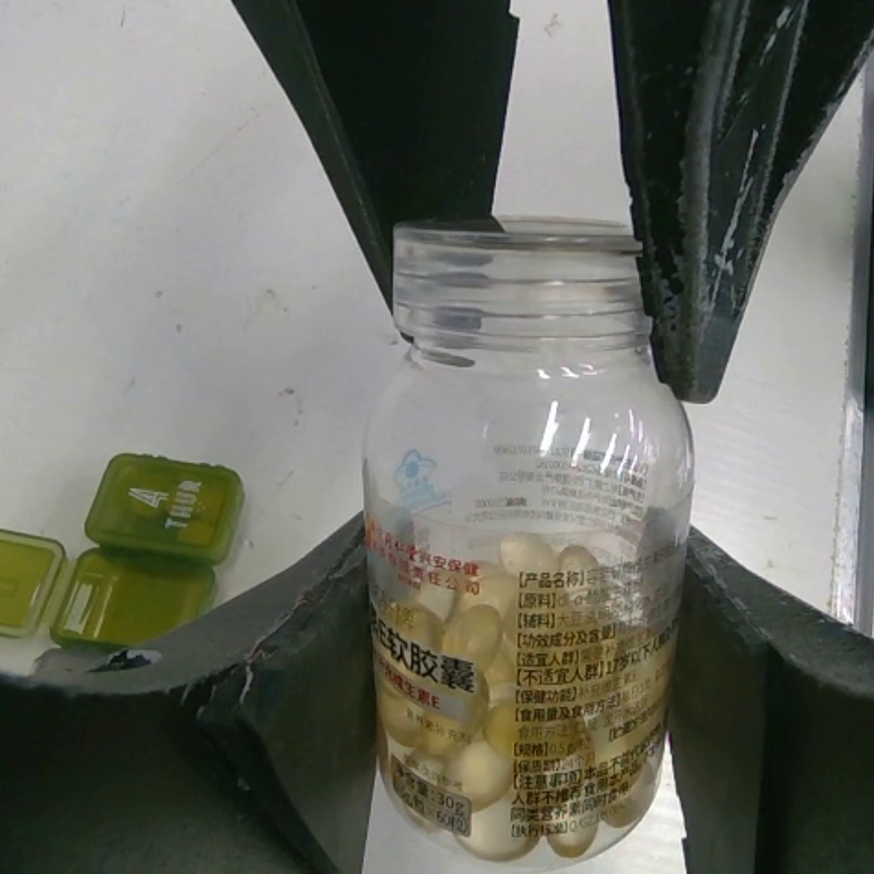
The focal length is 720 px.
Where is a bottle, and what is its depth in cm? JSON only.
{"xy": [527, 469], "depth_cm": 9.1}
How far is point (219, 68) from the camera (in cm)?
31.2
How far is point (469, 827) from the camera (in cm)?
10.4
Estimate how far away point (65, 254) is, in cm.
26.6
